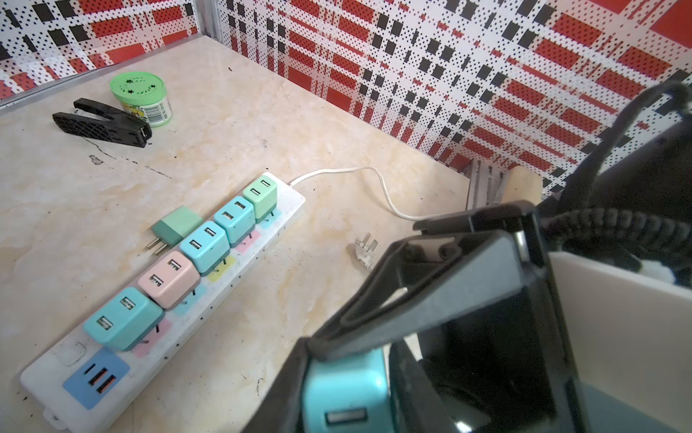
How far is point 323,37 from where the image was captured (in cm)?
54.6

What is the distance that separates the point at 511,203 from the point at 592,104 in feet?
1.737

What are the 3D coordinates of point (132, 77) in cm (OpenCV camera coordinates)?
(-34.5, -20.2, 38.3)

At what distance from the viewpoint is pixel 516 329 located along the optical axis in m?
0.100

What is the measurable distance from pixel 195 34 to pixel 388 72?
49.2cm

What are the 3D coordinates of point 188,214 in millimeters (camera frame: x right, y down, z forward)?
(-212, 1, 315)

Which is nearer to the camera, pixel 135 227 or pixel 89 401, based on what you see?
pixel 89 401

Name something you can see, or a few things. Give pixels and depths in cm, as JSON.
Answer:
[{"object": "white power strip", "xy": [289, 208], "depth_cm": 35.3}, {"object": "white three-pin plug", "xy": [364, 249], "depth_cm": 35.3}, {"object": "dark green adapter", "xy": [175, 226], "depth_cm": 30.1}]

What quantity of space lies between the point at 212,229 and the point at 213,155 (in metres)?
0.196

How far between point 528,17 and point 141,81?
0.633 m

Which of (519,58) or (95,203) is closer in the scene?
(95,203)

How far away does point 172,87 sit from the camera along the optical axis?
0.464 metres

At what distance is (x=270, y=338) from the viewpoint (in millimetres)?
288

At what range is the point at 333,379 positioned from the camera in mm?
70

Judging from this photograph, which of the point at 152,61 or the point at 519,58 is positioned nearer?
the point at 519,58

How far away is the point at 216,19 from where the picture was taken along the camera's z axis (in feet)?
2.000

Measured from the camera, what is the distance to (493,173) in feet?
1.914

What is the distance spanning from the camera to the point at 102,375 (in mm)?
214
